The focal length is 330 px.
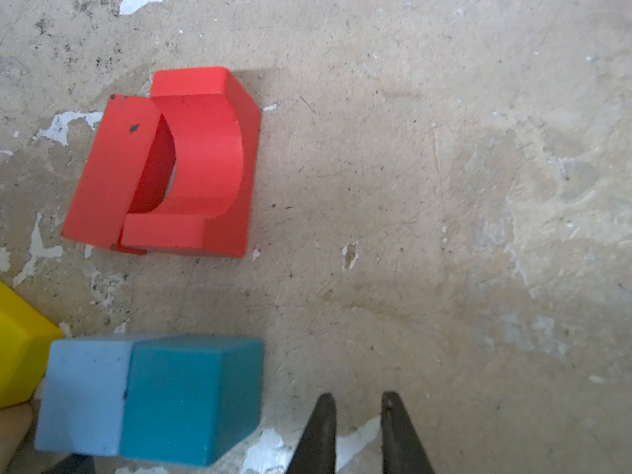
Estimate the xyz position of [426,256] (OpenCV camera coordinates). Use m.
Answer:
(0.041, 0.007, 0.117)

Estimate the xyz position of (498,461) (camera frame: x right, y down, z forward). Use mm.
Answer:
(58, 66, 101)

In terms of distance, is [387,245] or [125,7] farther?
[125,7]

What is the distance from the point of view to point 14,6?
20.5cm

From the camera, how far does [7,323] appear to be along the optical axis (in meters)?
0.147

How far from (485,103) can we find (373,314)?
0.282 ft

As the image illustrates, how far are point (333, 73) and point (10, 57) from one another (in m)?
0.182

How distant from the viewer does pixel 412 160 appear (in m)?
0.124

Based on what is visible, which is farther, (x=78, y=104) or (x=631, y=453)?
(x=78, y=104)

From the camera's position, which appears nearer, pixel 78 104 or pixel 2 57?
pixel 78 104

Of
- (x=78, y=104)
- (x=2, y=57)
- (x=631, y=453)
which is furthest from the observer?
(x=2, y=57)

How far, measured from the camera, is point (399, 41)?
0.133 meters

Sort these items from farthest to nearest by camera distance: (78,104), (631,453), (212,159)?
(78,104) → (212,159) → (631,453)

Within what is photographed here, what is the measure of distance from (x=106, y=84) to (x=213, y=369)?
5.84 inches

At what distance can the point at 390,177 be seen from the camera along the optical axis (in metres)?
0.125

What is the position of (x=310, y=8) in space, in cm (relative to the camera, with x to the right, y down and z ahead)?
(-0.2, -9.8, 14.9)

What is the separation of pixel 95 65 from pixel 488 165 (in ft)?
0.633

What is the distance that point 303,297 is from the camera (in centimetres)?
12.8

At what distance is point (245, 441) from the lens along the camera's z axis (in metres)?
0.126

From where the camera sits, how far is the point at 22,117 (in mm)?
187

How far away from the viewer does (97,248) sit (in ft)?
0.522

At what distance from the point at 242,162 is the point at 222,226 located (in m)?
0.027

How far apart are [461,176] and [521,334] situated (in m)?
0.055
